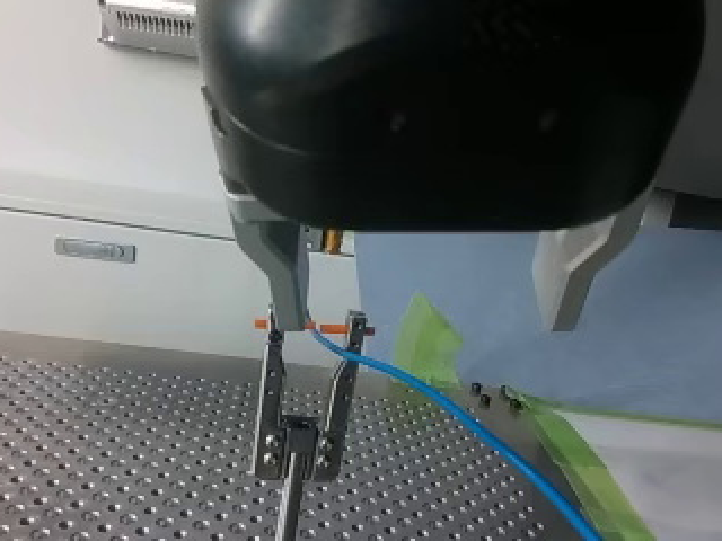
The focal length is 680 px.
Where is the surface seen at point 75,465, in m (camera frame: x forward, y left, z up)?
(0.426, 0.177, -0.121)

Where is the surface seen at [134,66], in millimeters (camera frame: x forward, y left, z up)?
(1244, 403, 363)

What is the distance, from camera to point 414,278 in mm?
981

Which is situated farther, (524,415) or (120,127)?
(120,127)

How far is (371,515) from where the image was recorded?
16.59 inches

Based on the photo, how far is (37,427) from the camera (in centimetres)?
46.9

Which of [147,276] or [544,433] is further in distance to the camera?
[147,276]

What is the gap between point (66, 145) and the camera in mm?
1261

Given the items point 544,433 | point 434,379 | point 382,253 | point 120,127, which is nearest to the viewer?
point 544,433

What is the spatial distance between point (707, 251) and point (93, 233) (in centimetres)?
96.9

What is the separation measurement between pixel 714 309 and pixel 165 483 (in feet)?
2.655

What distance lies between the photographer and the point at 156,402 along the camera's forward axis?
53.3 centimetres

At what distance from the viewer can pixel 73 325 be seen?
1095 millimetres

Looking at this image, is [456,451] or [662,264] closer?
[456,451]

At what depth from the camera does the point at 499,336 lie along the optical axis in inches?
34.11

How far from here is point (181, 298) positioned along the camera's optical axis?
109.8 cm

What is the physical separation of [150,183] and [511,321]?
74.3 cm

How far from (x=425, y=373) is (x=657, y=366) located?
0.330 m

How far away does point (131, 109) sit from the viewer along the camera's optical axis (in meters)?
1.259

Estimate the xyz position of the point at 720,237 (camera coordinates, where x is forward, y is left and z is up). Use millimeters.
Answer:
(1151, -605, 55)

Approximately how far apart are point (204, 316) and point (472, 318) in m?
0.450

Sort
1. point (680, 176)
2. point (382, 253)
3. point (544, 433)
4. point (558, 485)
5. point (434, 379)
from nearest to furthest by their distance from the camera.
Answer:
1. point (558, 485)
2. point (544, 433)
3. point (434, 379)
4. point (382, 253)
5. point (680, 176)

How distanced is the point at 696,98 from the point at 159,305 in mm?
916
